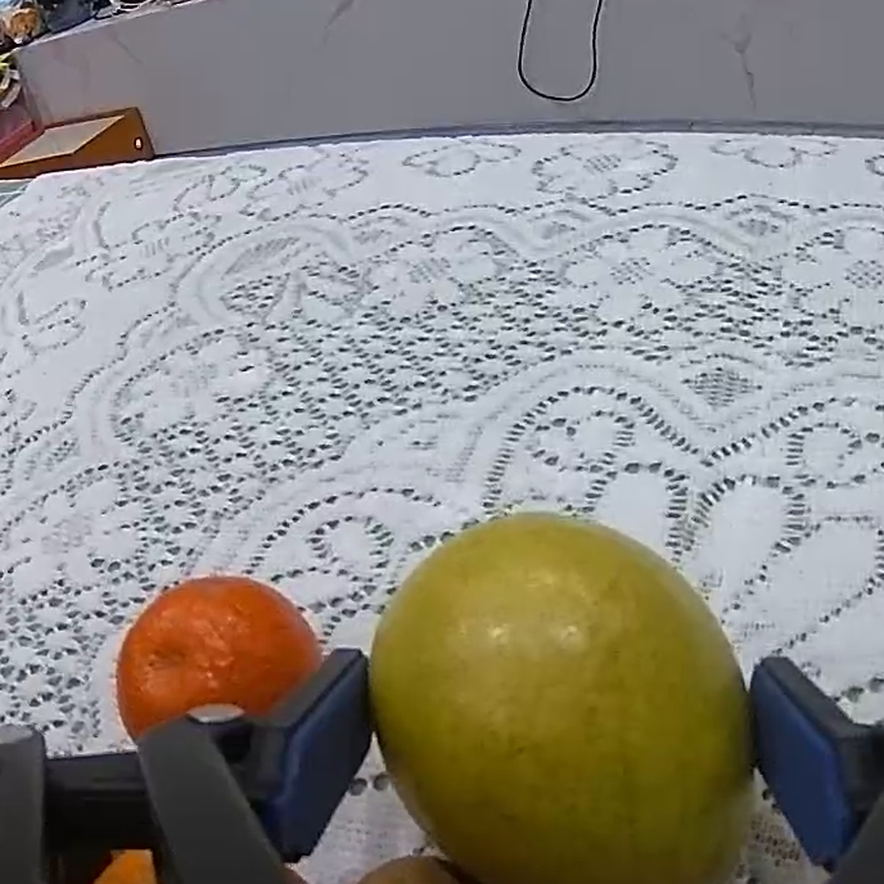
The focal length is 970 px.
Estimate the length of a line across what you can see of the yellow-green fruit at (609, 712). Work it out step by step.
Real size ≈ 5.1 cm
Edges: (374, 712), (748, 712)
Size in pixels = 748 - 374 = 374 px
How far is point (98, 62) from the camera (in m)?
1.677
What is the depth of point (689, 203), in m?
0.355
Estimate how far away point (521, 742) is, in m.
0.116
